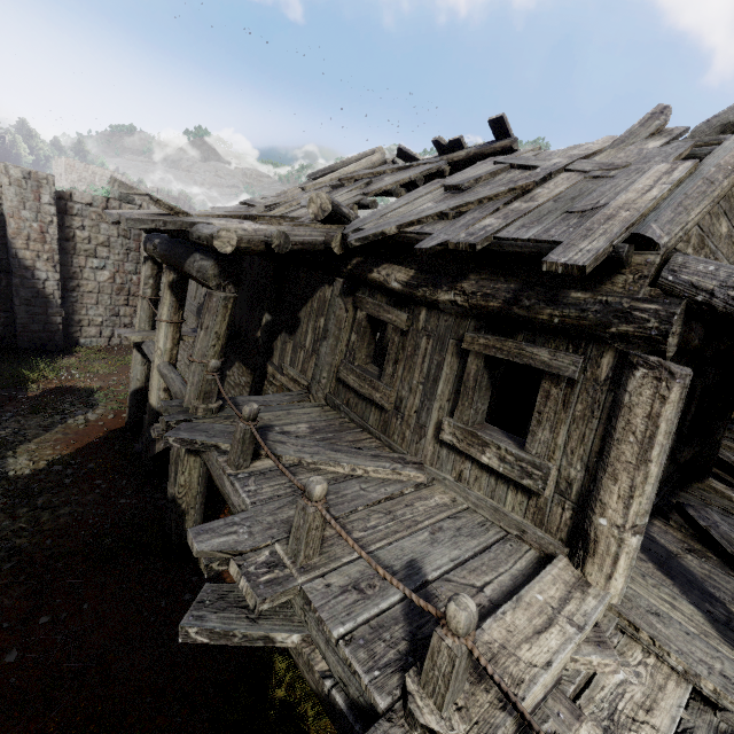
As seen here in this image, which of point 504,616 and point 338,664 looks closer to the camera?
point 338,664

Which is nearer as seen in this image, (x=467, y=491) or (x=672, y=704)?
(x=672, y=704)

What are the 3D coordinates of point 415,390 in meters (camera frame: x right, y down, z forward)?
(0.69, 0.33, 5.22)

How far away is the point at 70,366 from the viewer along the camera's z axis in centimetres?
1277

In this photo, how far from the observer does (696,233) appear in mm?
4234

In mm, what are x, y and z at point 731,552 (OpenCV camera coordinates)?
(4368, 2222, 4402)

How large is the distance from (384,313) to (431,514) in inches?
116

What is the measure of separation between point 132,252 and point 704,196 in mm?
18350

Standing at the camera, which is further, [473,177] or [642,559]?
[473,177]

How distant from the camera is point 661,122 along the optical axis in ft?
18.2

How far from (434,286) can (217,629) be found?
4230 millimetres

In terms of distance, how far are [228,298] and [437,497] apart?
3944 mm

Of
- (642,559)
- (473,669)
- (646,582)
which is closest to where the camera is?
(473,669)

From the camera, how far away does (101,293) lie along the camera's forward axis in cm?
1533

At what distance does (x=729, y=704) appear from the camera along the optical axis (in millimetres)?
2742

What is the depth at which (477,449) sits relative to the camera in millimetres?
4305

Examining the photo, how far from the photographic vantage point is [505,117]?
885cm

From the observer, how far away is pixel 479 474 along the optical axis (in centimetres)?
442

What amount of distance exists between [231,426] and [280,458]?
961mm

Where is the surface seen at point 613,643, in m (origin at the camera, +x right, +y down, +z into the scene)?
(2.07, 2.33, 3.08)

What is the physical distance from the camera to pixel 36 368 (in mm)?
11539

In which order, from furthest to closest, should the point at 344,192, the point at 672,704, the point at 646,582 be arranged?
the point at 344,192 → the point at 646,582 → the point at 672,704

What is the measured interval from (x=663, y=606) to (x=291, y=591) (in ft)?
11.7
